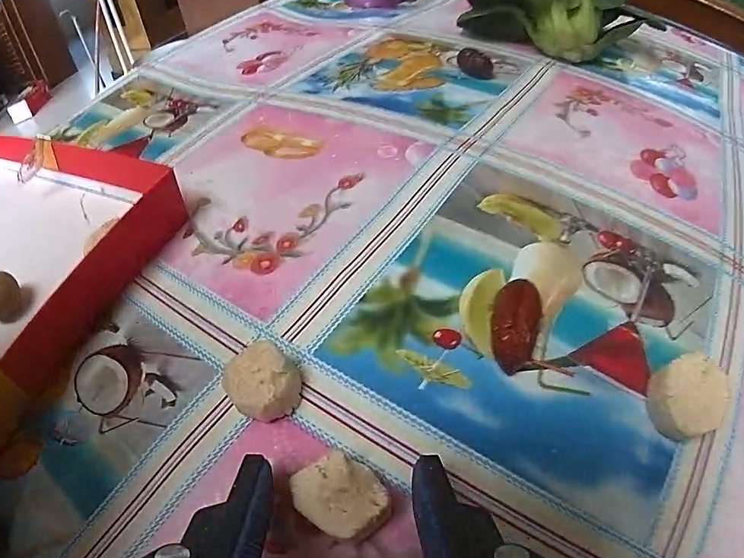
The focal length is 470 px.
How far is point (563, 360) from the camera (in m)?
0.145
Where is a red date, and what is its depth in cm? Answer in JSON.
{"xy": [514, 315], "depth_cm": 14.4}
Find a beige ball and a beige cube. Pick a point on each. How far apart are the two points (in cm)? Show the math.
Beige ball: pixel (262, 391), depth ≈ 13.8 cm
Beige cube: pixel (342, 505), depth ≈ 11.5 cm
Difference across the image ≈ 3.6 cm
Depth difference = 13.8 - 11.5 = 2.3 cm
Distance = √(difference across the image² + depth difference²) = √(3.6² + 2.3²) = 4.3 cm
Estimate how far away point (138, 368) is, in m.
0.164
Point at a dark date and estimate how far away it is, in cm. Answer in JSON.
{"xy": [474, 62], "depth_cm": 25.3}
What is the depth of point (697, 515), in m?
0.108
